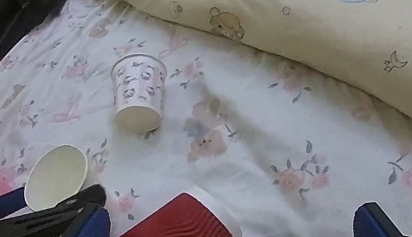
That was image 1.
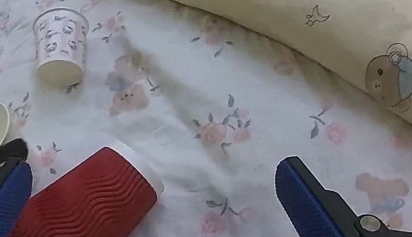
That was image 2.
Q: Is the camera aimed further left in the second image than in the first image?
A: No
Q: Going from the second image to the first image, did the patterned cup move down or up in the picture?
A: Down
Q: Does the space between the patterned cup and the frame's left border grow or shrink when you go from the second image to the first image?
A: Grow
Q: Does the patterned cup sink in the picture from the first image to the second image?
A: No
